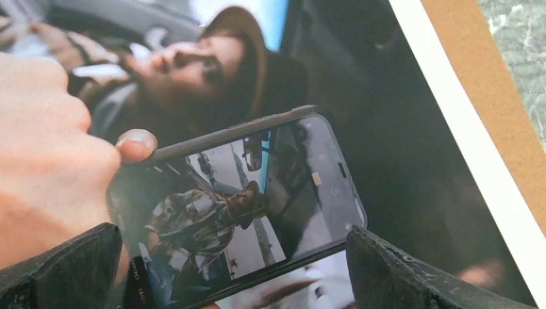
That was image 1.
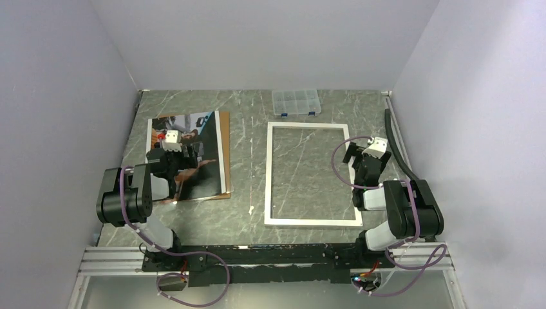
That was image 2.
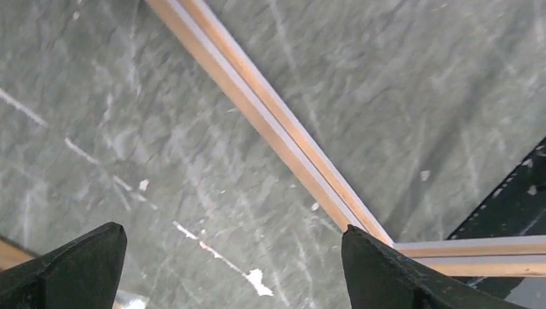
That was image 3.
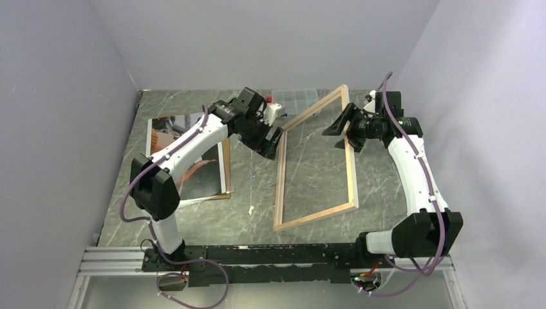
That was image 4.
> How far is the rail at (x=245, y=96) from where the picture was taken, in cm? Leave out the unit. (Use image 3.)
29.9
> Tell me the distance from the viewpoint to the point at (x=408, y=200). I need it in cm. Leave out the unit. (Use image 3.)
37.5
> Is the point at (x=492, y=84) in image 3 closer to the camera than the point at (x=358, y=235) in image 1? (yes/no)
No.
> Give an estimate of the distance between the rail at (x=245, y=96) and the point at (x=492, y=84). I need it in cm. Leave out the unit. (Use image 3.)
22.5
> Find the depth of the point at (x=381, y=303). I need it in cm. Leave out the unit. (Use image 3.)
10.4
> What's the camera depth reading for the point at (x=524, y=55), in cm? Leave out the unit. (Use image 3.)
37.4
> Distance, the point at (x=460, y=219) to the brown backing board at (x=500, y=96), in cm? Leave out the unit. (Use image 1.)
7.6
